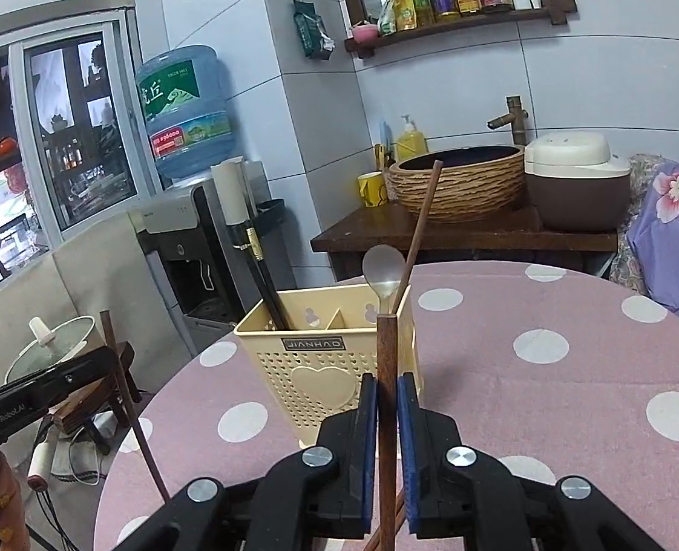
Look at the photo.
what is distance between the point at (218, 394) and the point at (143, 479)
Report lengths in centimeters. Answer: 17.1
Which of the point at (402, 406) and the point at (471, 224) is at the greater distance from the camera? Answer: point at (471, 224)
Kindly provide the distance between the point at (497, 107) and the point at (626, 475). Report lengths in centimeters. Answer: 110.4
Is the point at (497, 107) more in the foreground than the point at (143, 479)? Answer yes or no. Answer: no
